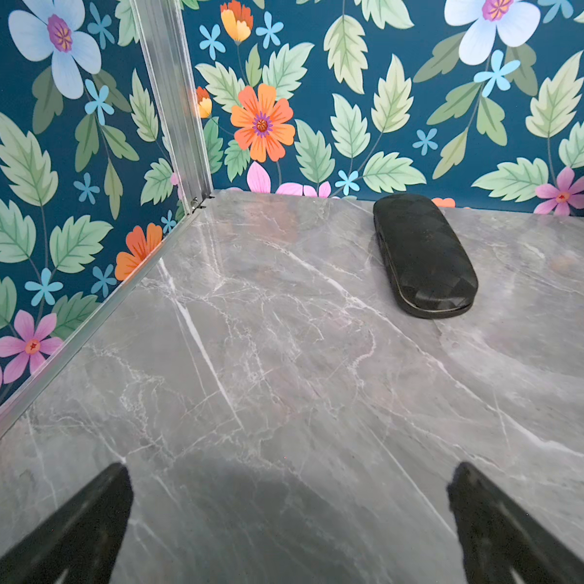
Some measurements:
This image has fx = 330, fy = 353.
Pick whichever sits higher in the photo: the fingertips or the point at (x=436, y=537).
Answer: The fingertips.
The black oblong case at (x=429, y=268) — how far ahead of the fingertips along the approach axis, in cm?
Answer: 18.2cm.
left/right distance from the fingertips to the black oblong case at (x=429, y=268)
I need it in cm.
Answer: Right 10.9cm.
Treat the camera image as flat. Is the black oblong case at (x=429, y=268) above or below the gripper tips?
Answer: Above.
